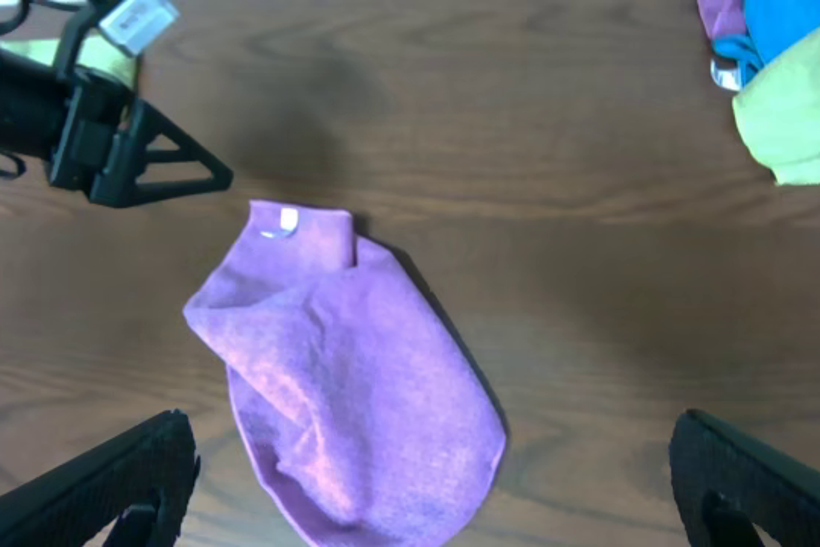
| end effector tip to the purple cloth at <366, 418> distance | 0.271 meters. |
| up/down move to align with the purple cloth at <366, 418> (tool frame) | 0.171 meters down. |
